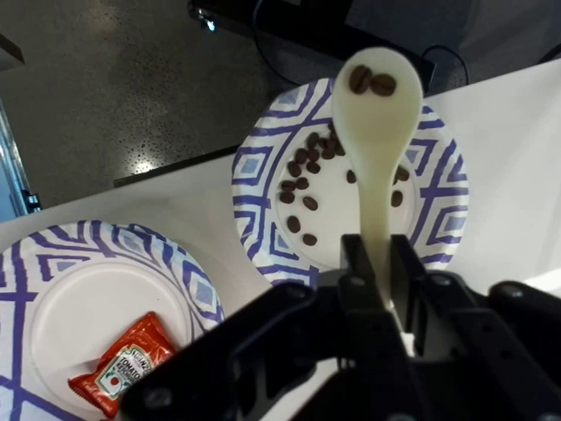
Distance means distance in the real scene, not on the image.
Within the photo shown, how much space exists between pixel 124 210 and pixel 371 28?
1.05 m

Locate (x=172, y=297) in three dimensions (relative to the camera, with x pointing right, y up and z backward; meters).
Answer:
(-0.070, -0.057, -0.282)

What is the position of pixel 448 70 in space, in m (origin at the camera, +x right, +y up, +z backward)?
(0.462, 0.385, -1.164)

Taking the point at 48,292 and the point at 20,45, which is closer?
the point at 48,292

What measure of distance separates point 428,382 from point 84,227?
0.22m

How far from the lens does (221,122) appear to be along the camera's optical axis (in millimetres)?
1119

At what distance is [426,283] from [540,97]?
0.25m

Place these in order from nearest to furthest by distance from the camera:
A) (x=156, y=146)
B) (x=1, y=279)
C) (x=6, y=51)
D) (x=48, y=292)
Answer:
(x=1, y=279), (x=48, y=292), (x=6, y=51), (x=156, y=146)

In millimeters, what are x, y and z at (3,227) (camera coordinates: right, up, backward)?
(-186, -12, -296)

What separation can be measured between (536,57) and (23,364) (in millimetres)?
1365

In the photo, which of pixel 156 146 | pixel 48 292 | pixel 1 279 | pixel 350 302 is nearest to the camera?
pixel 350 302

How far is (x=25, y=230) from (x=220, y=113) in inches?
34.10

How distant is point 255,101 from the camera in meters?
1.12

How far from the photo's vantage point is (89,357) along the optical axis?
0.28 meters

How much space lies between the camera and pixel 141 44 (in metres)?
1.12

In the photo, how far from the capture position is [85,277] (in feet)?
0.92

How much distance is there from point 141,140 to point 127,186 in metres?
0.86

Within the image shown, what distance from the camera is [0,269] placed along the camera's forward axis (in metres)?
0.25

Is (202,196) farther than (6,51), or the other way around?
(6,51)

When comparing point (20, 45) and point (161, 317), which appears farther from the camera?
point (20, 45)

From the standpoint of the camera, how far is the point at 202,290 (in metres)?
0.25

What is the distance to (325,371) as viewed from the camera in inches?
11.46

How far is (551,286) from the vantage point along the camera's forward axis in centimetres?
29.9
